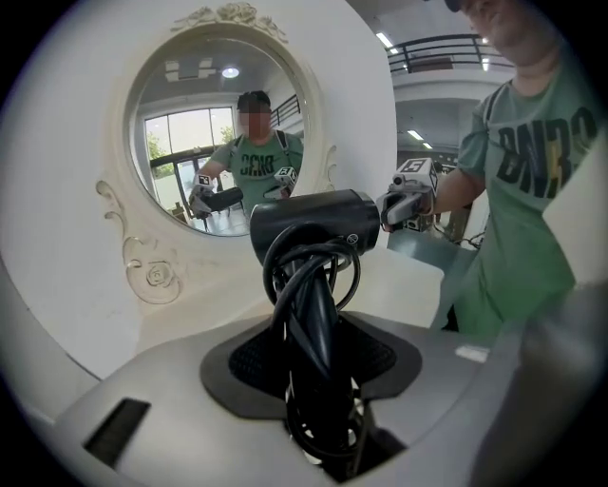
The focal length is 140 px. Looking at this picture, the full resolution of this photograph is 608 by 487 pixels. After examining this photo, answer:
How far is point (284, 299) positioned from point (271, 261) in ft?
0.100

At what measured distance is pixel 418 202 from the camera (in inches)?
9.05

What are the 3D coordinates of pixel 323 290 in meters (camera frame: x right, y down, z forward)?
(0.013, 0.035, 0.102)

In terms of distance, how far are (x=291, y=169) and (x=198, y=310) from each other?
0.454 m

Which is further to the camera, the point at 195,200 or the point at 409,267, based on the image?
the point at 409,267

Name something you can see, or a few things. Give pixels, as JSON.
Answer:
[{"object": "hair dryer", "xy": [313, 224]}, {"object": "oval mirror", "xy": [214, 144]}]

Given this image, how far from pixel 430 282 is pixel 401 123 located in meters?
4.554

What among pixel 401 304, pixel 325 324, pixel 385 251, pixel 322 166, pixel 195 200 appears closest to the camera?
pixel 325 324

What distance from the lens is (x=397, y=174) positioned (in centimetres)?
27.0

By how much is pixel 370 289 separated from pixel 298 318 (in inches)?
15.32

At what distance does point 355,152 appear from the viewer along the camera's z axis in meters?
0.517

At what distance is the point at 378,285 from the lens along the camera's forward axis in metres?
0.424

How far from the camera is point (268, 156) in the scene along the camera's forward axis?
0.362 metres

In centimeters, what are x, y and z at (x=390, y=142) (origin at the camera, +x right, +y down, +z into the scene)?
(53.8, -64.0, 72.2)

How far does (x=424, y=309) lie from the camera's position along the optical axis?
0.313 m

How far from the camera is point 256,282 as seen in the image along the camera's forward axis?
362mm

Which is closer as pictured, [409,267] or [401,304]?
[401,304]

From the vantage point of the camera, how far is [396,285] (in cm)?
41.1
